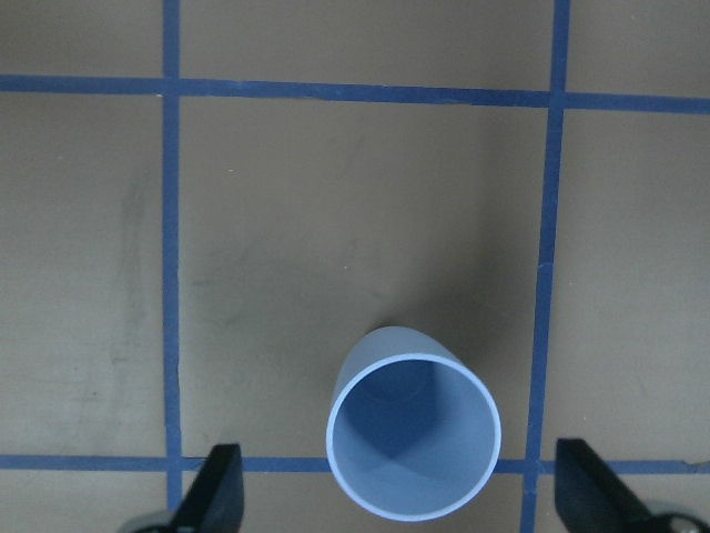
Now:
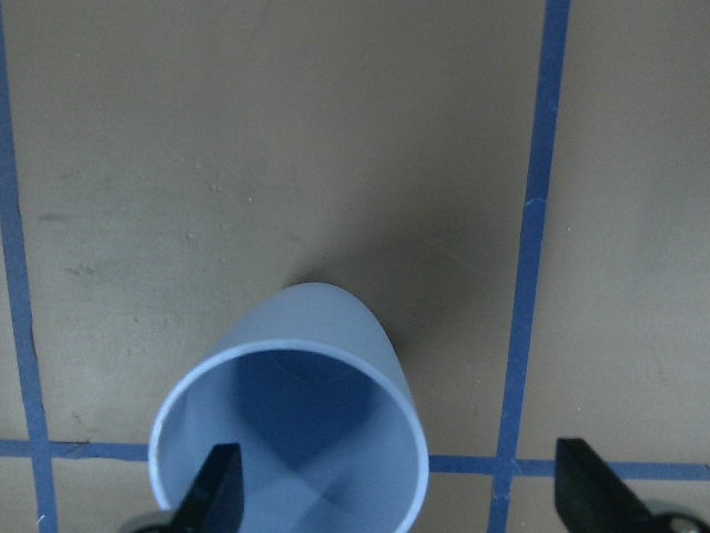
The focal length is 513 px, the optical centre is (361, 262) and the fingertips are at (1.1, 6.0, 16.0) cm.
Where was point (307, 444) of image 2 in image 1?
[398, 443]
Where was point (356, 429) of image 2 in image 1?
[435, 427]
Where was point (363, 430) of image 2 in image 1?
[440, 428]
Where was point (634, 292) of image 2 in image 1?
[618, 329]
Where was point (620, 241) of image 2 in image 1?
[606, 292]
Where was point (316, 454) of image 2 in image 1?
[406, 449]
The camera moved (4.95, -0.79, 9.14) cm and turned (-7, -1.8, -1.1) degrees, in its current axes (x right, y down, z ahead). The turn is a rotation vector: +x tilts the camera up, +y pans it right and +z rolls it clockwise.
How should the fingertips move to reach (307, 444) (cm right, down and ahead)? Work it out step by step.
Match in image 1: (398, 443)
Lens distortion: small
Corrected for the turn = (398, 443) rotated by (7, 1.8, 1.1) degrees = (410, 376)
Parallax in x = 410 − 307 = 103 px
Pixels from centre = 410 − 361 = 49 px
Depth = (focal length × move right − pixels from centre × move ahead) ÷ parallax = (513 × 4.95 − 49 × 9.14) ÷ 103 = (2539.35 − 447.86) ÷ 103 = 2091.49 ÷ 103 = 20.3 cm
Right of the camera = (x − centre x) × depth ÷ focal length = (307 − 361) × 20.3 ÷ 513 = -2.1 cm
Down from the camera = (y − centre y) × depth ÷ focal length = (444 − 262) × 20.3 ÷ 513 = 7.2 cm
From the fingertips = (right, down, depth) − fingertips = (-2.1, 7.2, 20.3) − (1.1, 6.0, 16.0) = (-3.2, 1.2, 4.3) cm
Would the fingertips close on that exact spot? no
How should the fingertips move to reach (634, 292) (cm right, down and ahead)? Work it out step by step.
Match in image 1: (618, 329)
Lens distortion: small
Corrected for the turn = (618, 329) rotated by (7, 1.8, 1.1) degrees = (635, 272)
Parallax in y = 272 − 292 = -20 px
Pixels from centre = 272 − 262 = 10 px
Depth = (focal length × move down − pixels from centre × move ahead) ÷ parallax = (513 × (-0.79) − 10 × 9.14) ÷ (-20) = (-405.27 − 91.4) ÷ (-20) = -496.67 ÷ (-20) = 24.8 cm
Right of the camera = (x − centre x) × depth ÷ focal length = (634 − 361) × 24.8 ÷ 513 = 13.2 cm
Down from the camera = (y − centre y) × depth ÷ focal length = (292 − 262) × 24.8 ÷ 513 = 1.5 cm
From the fingertips = (right, down, depth) − fingertips = (13.2, 1.5, 24.8) − (1.1, 6.0, 16.0) = (12.1, -4.5, 8.8) cm
Would the fingertips close on that exact spot? no
